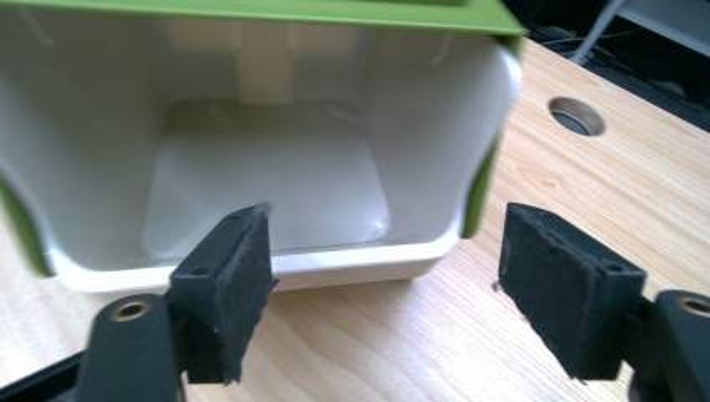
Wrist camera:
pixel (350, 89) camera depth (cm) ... 25.4
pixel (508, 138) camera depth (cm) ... 27.6
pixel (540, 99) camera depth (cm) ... 31.1
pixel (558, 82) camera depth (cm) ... 33.2
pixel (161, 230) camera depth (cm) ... 18.4
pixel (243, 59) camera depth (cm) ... 22.3
